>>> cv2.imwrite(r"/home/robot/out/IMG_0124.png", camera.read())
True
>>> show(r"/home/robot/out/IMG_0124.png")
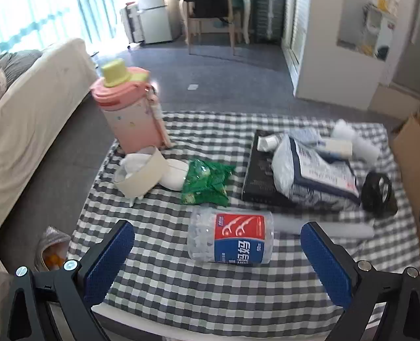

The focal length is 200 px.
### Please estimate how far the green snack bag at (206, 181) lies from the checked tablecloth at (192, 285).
The estimated distance from the checked tablecloth at (192, 285) to the green snack bag at (206, 181) is 13.8 centimetres.

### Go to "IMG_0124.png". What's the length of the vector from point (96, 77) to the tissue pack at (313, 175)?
The tissue pack at (313, 175) lies at a distance from point (96, 77) of about 188.5 centimetres.

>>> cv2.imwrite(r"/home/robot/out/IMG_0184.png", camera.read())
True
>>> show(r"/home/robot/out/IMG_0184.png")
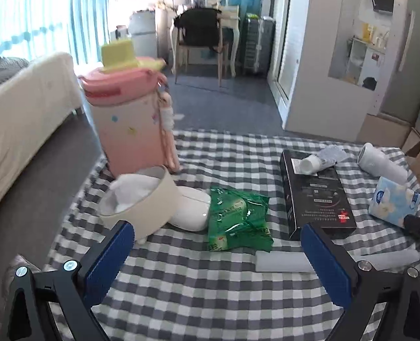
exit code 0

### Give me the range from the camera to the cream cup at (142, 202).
Seen from the camera, the cream cup at (142, 202) lies at a depth of 15.6 centimetres.

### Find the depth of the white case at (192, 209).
From the lens, the white case at (192, 209) is about 20.3 centimetres away.

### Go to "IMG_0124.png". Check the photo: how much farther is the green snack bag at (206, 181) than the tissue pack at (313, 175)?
Subtracting the depth of the tissue pack at (313, 175) from that of the green snack bag at (206, 181) gives 8.2 centimetres.

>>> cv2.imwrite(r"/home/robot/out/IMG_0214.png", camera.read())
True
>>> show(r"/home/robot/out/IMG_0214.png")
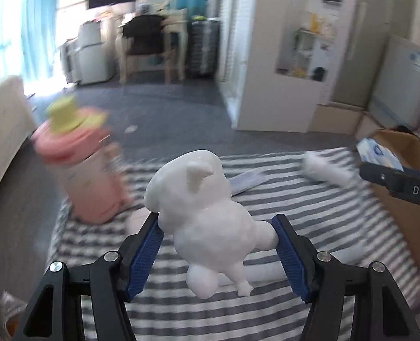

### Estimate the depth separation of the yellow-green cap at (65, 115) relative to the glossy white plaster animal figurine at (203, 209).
With the glossy white plaster animal figurine at (203, 209) set to zero depth, the yellow-green cap at (65, 115) sits at 7.4 centimetres.

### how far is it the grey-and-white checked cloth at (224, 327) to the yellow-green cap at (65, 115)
In the real scene, the grey-and-white checked cloth at (224, 327) and the yellow-green cap at (65, 115) are separated by 27.6 centimetres, point to point.

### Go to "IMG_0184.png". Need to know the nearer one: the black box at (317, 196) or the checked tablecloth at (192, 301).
Looking at the black box at (317, 196) and the checked tablecloth at (192, 301), what sits nearer the lens is the checked tablecloth.

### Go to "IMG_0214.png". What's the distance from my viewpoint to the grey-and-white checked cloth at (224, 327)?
The distance between the lens and the grey-and-white checked cloth at (224, 327) is 16.6 centimetres.

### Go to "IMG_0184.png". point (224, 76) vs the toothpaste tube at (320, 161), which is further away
Of point (224, 76) and the toothpaste tube at (320, 161), the more remote from the camera is point (224, 76).

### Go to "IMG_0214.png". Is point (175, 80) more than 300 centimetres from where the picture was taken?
no

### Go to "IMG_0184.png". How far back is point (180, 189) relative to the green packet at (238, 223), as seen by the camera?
The extra depth of point (180, 189) over the green packet at (238, 223) is 3.8 centimetres.

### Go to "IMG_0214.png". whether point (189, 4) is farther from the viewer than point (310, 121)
yes

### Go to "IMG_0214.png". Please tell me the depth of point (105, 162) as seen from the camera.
By my estimate, point (105, 162) is 21.6 centimetres from the camera.

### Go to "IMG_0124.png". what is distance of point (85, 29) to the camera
Measured from the camera, point (85, 29) is 236.8 centimetres away.

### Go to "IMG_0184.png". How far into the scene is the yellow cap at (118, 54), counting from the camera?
By my estimate, the yellow cap at (118, 54) is 15.8 centimetres from the camera.

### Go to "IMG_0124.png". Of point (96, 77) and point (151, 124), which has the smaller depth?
Between point (96, 77) and point (151, 124), the one that comes first in depth is point (151, 124).

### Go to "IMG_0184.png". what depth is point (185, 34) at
The camera is separated from point (185, 34) by 151.5 centimetres.

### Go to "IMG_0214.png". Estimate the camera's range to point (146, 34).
Point (146, 34) sits 136.9 centimetres from the camera.

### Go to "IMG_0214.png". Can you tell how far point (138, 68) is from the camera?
The distance from the camera to point (138, 68) is 235.1 centimetres.

